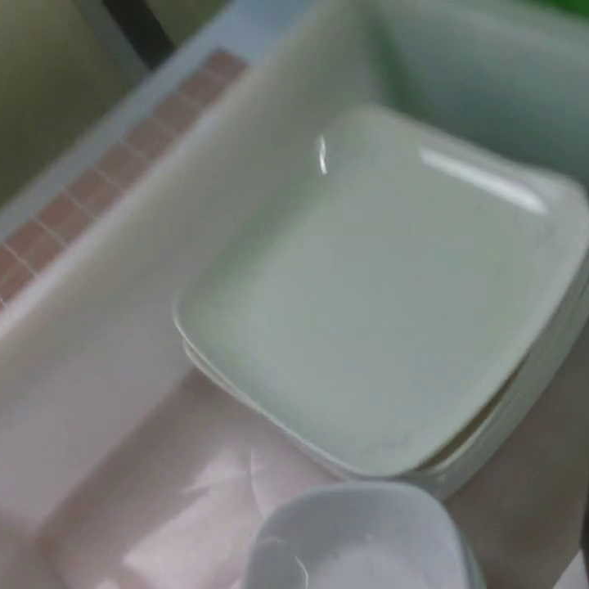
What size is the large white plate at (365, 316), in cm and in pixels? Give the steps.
Actual span ≈ 24.2 cm
Edges: (272, 420), (499, 158)
Span in pixels = √((499 - 272)² + (420 - 158)²) = 347 px
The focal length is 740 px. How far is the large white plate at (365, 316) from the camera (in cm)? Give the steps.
Depth = focal length × actual span / span in pixels = 740 × 24.2 / 347 = 51.6 cm
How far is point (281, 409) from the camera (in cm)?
47.5
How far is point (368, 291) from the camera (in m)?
0.52
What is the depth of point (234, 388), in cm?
48.9
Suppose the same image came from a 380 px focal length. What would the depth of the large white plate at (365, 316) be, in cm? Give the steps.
Depth = focal length × actual span / span in pixels = 380 × 24.2 / 347 = 26.5 cm
